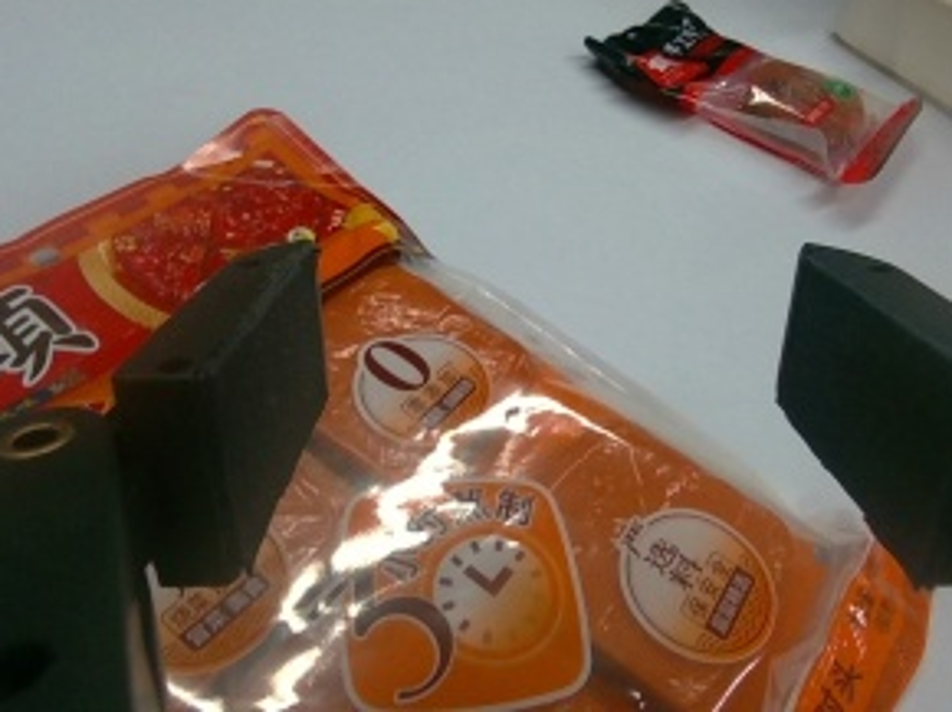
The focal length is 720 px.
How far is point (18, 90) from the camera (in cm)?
26.8
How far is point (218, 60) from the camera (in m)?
0.307
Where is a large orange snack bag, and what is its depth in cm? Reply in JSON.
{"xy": [513, 562], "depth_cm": 15.3}
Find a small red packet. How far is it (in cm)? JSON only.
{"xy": [805, 113], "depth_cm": 32.2}
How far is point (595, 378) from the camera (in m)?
0.213
